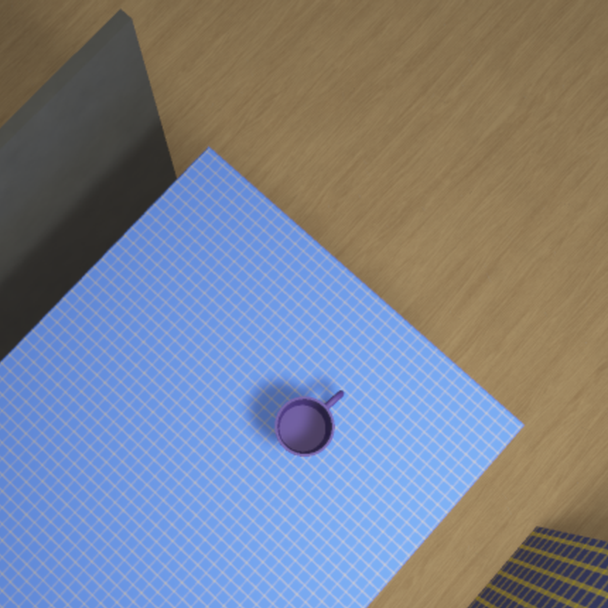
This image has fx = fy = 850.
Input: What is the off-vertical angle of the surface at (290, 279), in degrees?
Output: about 90°
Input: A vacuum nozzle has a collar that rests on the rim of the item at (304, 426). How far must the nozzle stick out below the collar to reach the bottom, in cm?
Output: about 5.8 cm
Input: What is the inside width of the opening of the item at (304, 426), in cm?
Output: about 7.3 cm
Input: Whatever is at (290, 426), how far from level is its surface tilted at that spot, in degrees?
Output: about 0°
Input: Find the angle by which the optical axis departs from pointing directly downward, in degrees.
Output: about 11°
